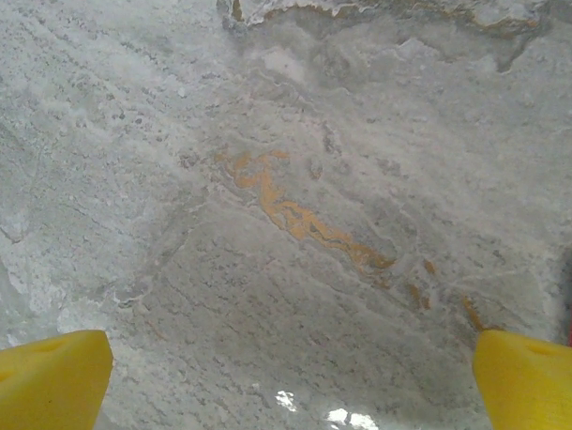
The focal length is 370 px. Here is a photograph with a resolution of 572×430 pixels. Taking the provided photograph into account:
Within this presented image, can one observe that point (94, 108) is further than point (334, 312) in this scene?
Yes

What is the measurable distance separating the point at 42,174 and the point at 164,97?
0.065m

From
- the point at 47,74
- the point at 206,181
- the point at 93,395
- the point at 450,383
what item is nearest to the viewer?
the point at 93,395

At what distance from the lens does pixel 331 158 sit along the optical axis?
0.121m

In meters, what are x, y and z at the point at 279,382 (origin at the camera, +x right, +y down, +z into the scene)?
(-0.002, 0.056, 0.123)

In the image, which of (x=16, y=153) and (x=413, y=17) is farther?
(x=16, y=153)

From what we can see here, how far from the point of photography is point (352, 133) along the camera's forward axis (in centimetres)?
12.0

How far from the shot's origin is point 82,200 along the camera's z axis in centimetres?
14.9

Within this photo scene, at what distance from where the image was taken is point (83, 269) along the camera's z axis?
0.147m

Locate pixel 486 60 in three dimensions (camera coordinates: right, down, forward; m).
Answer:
(0.060, -0.046, 0.110)

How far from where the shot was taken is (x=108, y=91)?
0.148 meters

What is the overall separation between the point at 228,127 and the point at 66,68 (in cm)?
8.2

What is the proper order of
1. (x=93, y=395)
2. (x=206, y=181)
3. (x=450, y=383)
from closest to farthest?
(x=93, y=395)
(x=450, y=383)
(x=206, y=181)

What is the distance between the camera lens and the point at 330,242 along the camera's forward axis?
0.120 metres

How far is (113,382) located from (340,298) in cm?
9.5

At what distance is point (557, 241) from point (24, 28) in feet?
0.726

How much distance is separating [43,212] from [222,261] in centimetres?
8.5

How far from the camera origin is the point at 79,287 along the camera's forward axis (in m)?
0.147

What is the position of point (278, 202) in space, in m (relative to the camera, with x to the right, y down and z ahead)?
(-0.003, -0.004, 0.126)

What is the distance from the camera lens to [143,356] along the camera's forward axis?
13.8 cm

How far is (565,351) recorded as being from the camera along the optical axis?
7.6 cm

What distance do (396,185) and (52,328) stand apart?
0.480ft

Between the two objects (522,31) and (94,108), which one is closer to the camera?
(522,31)
